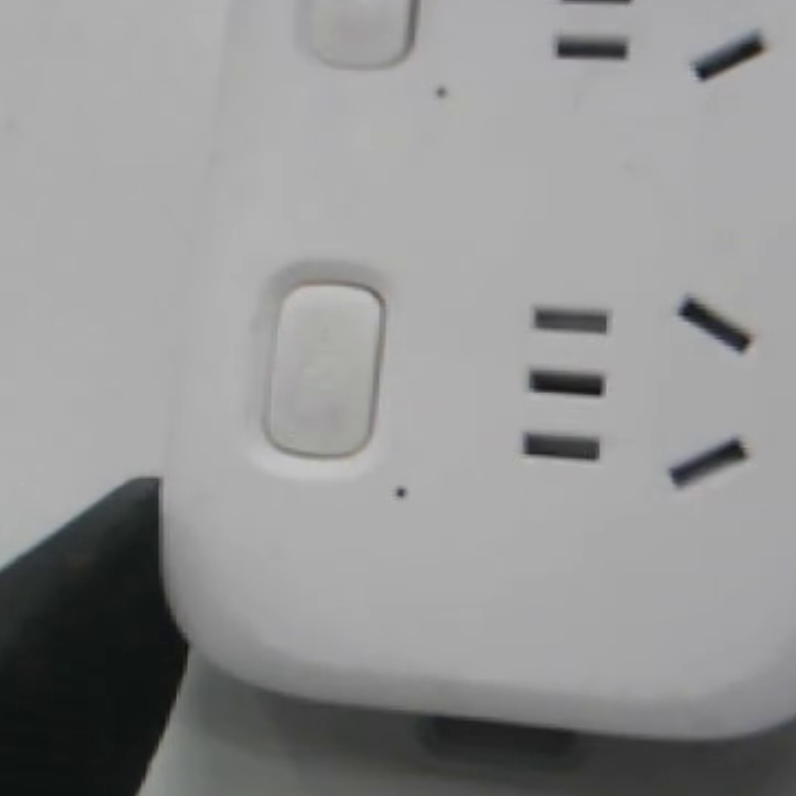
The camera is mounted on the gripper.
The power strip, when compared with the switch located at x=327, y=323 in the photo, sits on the right.
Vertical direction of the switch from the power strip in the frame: up
